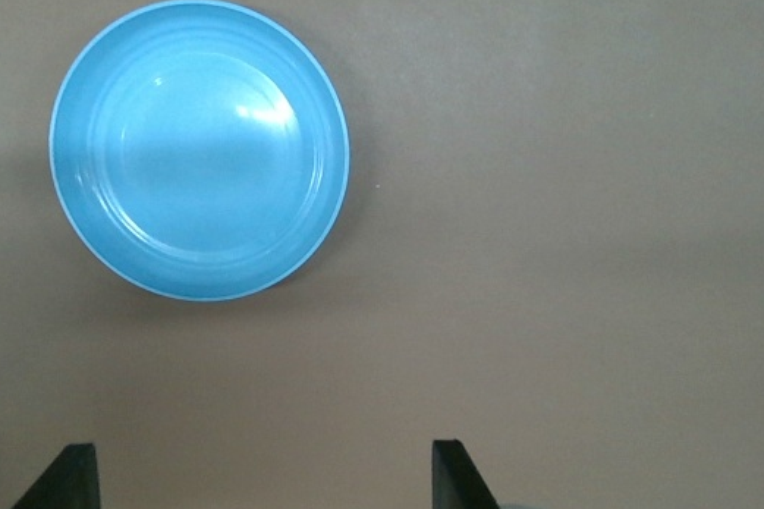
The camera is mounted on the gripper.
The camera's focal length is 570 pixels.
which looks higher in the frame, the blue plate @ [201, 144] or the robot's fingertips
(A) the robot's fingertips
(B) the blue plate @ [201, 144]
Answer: B
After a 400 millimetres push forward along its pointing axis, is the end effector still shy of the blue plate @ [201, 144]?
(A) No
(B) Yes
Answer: A
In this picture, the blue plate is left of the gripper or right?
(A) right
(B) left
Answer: B
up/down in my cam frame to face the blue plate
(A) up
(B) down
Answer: A
